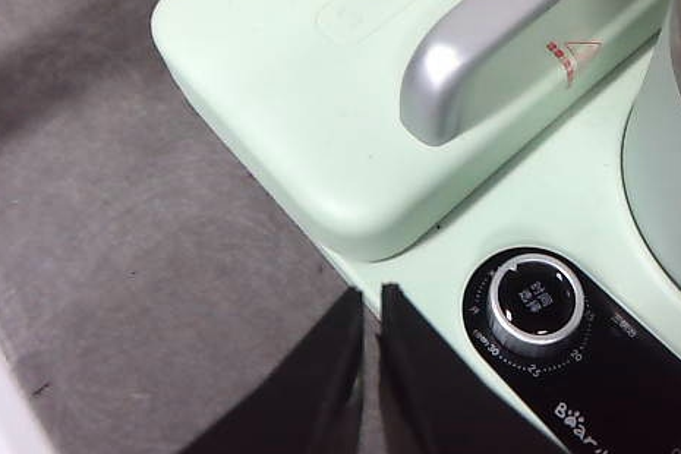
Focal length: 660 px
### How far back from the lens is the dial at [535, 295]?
9.1 in

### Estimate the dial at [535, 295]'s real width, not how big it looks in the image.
1.3 in

